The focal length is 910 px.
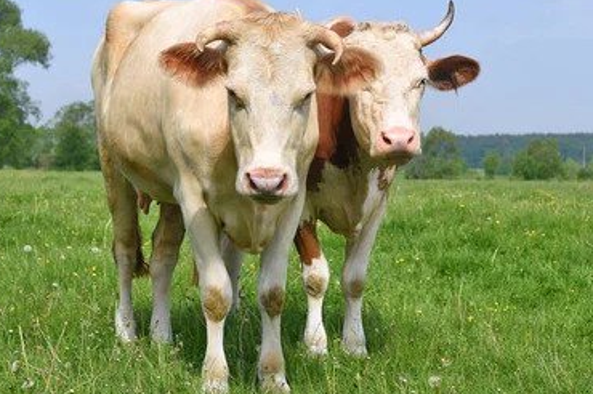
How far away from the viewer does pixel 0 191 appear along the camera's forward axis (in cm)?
1581

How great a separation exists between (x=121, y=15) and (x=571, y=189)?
1938cm

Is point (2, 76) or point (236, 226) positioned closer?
point (236, 226)

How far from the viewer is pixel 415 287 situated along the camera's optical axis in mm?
8063

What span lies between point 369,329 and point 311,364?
3.65 feet

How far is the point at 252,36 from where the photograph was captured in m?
4.65

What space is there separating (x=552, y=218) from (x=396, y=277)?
9.81 ft

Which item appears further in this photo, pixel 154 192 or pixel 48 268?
pixel 48 268

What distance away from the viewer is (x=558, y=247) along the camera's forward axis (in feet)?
30.5

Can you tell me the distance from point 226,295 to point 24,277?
3.02 m

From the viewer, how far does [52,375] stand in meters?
4.49

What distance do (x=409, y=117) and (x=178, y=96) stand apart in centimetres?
135

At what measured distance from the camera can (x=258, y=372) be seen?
5.32m

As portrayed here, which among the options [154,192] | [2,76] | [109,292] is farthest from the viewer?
[2,76]

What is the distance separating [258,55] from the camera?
4591 millimetres

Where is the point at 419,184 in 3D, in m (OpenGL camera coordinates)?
(3.31, 0.32, -24.66)

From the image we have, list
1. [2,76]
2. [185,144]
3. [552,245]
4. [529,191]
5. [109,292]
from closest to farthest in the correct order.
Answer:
[185,144] < [109,292] < [552,245] < [529,191] < [2,76]

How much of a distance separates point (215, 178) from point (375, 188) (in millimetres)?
1494

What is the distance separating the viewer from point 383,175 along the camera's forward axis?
6.18m

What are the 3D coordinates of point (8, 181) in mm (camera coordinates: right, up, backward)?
(-7498, 397, -23640)

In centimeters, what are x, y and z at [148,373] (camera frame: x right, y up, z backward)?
(-81, -97, -499)

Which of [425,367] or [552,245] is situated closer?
[425,367]

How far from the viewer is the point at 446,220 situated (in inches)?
427
